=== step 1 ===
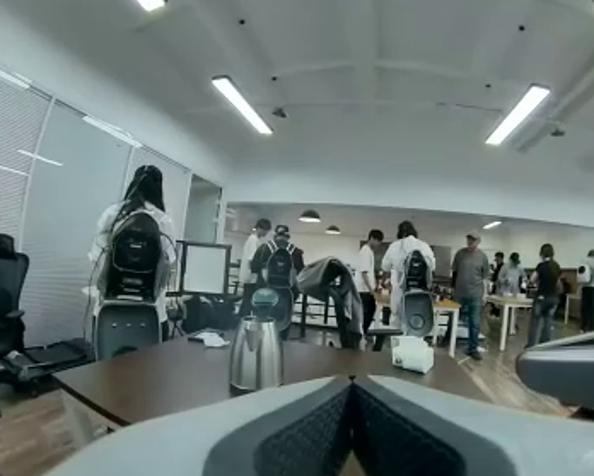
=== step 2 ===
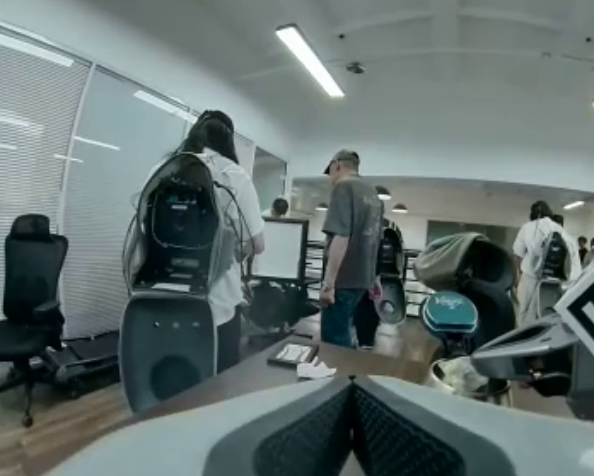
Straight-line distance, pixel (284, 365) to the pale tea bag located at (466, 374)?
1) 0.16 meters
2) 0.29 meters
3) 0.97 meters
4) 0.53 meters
4) 0.53 meters
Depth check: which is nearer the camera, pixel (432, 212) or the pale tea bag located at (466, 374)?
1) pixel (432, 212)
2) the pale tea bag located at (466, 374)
2) the pale tea bag located at (466, 374)
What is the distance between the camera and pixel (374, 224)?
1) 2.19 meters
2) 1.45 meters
2) 1.45 meters
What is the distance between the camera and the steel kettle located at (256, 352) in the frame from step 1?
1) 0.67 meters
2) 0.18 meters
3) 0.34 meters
1) 0.67 meters
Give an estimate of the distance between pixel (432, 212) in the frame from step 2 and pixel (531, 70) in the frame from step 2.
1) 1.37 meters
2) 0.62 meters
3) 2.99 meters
3) 2.99 meters
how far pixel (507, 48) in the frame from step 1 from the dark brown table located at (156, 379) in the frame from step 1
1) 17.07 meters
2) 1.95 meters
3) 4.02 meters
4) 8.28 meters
3) 4.02 meters
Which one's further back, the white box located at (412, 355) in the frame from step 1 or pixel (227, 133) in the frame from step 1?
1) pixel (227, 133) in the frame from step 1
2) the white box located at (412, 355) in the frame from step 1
1) pixel (227, 133) in the frame from step 1
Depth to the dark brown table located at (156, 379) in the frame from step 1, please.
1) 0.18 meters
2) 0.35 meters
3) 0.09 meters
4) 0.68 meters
4) 0.68 meters
